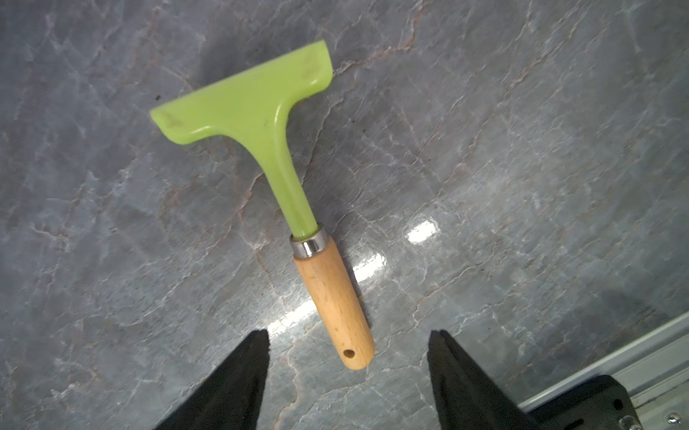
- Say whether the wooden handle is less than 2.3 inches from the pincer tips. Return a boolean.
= true
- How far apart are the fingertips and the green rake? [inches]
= 3.8
